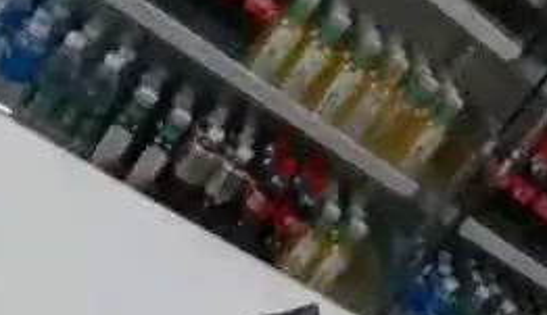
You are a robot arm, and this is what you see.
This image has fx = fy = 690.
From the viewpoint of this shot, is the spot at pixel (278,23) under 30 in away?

No.

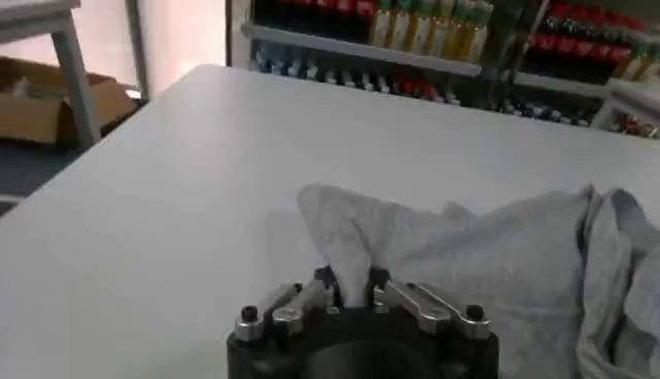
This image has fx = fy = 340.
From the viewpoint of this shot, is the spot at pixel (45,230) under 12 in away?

Yes.

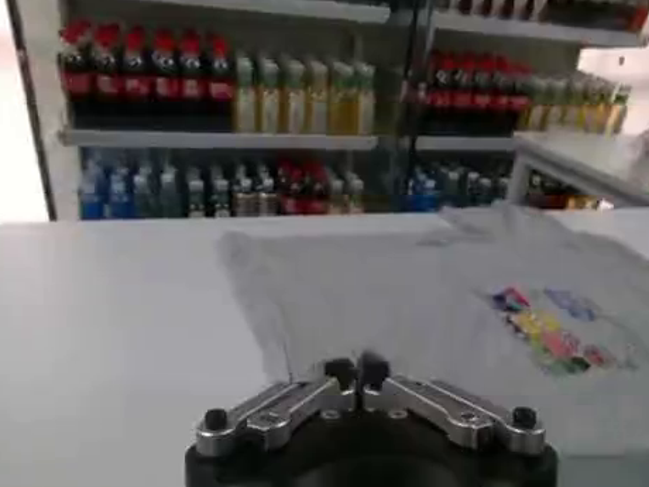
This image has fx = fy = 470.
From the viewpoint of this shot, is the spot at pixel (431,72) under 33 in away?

No.

